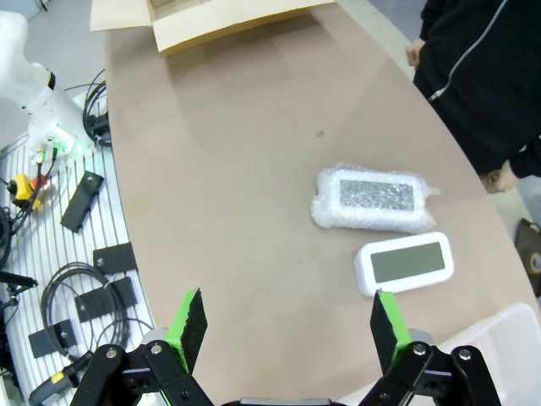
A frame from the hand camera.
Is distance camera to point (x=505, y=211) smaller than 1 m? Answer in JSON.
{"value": false}
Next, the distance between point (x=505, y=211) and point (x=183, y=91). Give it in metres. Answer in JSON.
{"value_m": 1.708}
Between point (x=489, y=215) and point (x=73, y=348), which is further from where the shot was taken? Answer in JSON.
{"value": "point (x=73, y=348)"}
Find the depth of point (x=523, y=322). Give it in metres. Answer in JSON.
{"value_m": 0.301}
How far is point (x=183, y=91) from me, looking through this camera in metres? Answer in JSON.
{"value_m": 0.559}
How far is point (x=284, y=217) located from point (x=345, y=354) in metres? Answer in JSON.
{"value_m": 0.222}
